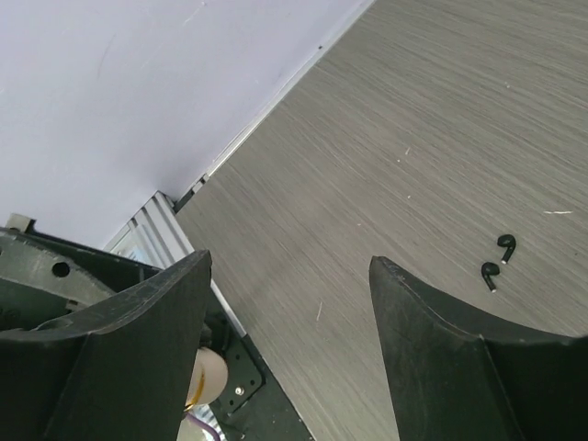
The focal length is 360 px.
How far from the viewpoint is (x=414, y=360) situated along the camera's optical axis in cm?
9.3

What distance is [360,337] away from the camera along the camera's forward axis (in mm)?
430

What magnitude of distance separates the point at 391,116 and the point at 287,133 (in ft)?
0.554

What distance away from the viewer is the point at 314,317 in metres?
0.464

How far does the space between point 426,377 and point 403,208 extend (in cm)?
39.3

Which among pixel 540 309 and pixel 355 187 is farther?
pixel 355 187

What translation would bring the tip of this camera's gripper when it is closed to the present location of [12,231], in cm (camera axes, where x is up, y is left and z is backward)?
(1.2, 13.7, -2.7)

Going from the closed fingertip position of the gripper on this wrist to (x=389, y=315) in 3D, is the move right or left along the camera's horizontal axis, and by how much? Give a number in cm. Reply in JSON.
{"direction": "right", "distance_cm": 3.3}

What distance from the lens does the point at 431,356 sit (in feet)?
0.267

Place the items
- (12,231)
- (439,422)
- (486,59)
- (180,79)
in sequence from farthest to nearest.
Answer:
(180,79) > (486,59) > (12,231) > (439,422)

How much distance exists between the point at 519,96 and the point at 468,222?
0.572ft

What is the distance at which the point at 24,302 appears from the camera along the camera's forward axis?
0.179 meters

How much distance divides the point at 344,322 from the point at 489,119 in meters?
0.310

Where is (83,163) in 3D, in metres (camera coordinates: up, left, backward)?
(0.090, 0.337, -0.567)

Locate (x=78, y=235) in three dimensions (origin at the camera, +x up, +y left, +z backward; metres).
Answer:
(-0.028, 0.391, -0.644)

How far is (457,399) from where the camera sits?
68 mm

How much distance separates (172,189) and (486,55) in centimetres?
56.7

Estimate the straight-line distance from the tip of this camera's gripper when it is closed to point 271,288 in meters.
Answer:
0.367

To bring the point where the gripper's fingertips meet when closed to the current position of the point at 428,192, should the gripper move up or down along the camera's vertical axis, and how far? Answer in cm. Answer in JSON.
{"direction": "up", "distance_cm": 5.2}

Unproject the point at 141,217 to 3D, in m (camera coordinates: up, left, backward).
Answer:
(0.005, 0.291, -0.676)

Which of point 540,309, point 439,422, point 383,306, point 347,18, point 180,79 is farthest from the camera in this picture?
point 347,18

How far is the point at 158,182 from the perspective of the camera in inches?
26.42

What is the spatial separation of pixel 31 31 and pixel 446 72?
20.86 inches

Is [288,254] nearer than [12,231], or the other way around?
[12,231]

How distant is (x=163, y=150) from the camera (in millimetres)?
634

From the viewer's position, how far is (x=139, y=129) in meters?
0.583

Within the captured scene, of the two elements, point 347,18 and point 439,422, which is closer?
point 439,422
